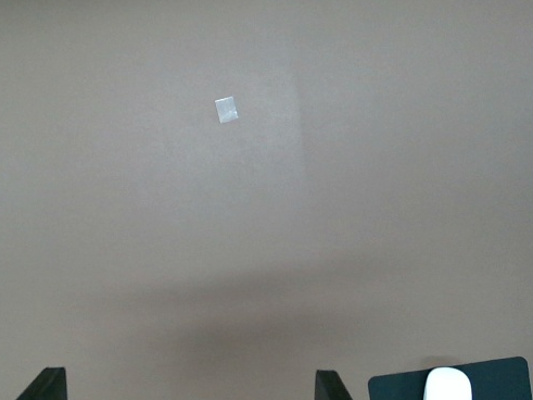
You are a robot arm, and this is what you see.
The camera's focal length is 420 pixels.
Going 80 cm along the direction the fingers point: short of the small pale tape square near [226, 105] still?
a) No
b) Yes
a
